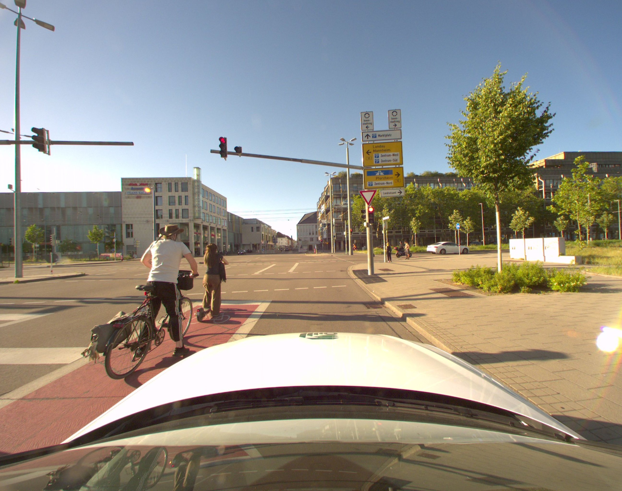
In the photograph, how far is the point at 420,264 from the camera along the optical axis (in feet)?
50.0

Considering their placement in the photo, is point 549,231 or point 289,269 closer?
point 289,269

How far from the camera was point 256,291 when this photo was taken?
7.85m

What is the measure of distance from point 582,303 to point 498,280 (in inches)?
61.8

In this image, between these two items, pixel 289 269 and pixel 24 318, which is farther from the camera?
pixel 289 269

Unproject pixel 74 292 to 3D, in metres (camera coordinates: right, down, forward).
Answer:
(-8.50, 1.67, 8.22)

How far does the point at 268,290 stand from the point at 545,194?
93030 millimetres

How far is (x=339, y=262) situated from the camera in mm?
19831

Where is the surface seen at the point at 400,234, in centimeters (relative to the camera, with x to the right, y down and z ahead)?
(2464, -274, 6725)

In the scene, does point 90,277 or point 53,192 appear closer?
point 90,277

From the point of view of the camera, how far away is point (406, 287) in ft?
24.7

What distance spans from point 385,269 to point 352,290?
20.7ft

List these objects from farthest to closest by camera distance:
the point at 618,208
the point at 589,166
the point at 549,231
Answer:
the point at 549,231
the point at 618,208
the point at 589,166

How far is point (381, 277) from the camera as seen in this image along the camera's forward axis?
10176 mm

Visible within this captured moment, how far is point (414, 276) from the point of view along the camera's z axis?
993 cm

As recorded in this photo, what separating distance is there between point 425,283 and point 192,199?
67.3m

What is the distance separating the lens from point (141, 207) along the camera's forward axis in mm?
60639

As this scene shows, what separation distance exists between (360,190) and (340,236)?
179 ft

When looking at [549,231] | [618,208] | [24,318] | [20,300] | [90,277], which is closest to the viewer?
[24,318]

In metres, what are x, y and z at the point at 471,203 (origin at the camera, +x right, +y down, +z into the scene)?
(39.96, -10.16, 59.60)

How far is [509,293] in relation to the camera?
6022 millimetres

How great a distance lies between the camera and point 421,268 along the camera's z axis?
1275 cm

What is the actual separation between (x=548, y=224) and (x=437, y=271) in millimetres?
90811
